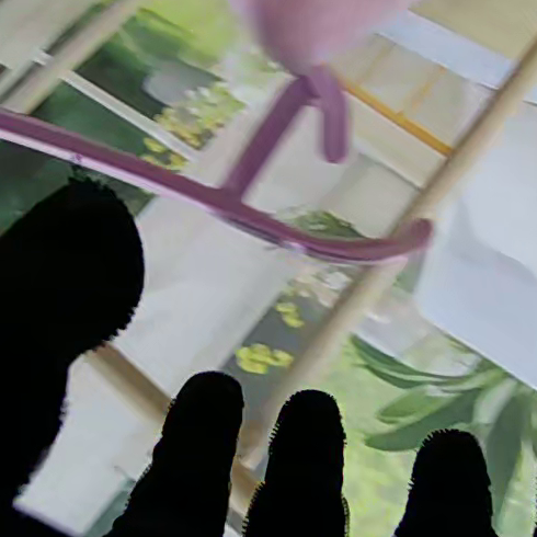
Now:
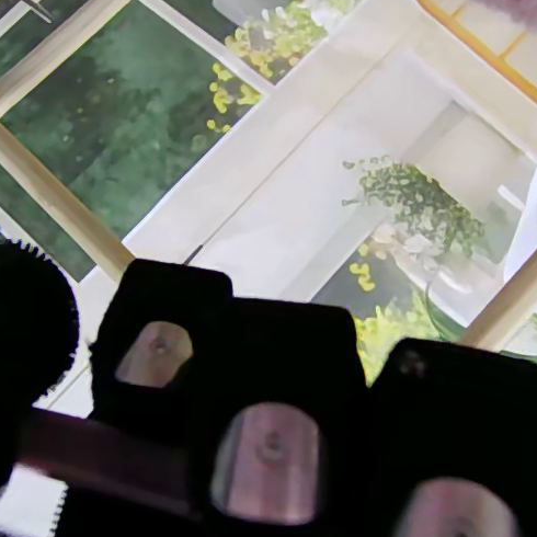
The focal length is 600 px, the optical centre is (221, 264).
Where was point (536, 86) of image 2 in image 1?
[430, 133]
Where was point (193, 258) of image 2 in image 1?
hidden
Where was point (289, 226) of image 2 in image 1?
[220, 275]
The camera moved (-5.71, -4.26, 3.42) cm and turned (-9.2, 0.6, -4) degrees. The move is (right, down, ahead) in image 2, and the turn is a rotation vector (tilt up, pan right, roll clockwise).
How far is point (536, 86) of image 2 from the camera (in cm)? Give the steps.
Same point in image 1: (430, 133)
Lens distortion: small
With the camera's turn undone = (430, 133) rotated by (9.2, -0.6, 4) degrees = (445, 44)
Parallax in x = 445 − 536 = -91 px
Pixels from centre = 445 − 221 = 224 px
Depth = (focal length × move right − pixels from centre × move ahead) / parallax = (600 × (-5.71) − 224 × 3.42) / (-91) = (-3426 − 766.08) / (-91) = -4192.08 / (-91) = 46.1 cm
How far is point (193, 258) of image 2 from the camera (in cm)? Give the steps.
Same point in image 1: hidden, so can't triangulate
Estimated depth ≈ 47.1 cm
